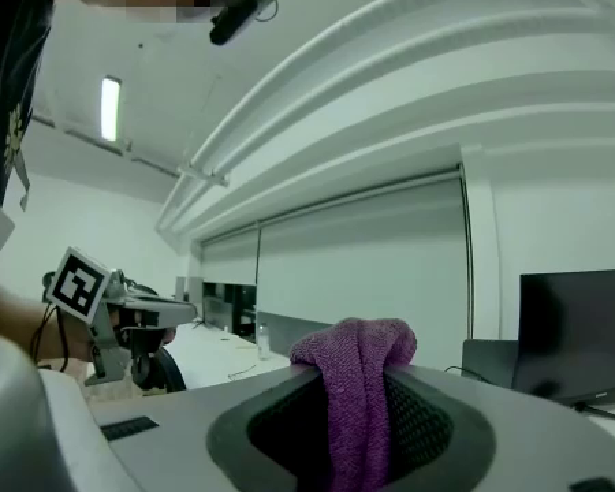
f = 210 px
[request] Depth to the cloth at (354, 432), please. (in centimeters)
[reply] Somewhere near 7.3 cm.
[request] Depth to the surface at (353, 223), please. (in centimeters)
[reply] Somewhere near 127.1 cm.
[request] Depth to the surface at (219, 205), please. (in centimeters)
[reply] Somewhere near 225.4 cm.
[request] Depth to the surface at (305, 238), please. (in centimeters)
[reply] Somewhere near 156.1 cm.
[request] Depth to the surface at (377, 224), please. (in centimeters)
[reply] Somewhere near 114.0 cm.
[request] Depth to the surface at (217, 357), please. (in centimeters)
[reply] Somewhere near 108.6 cm.
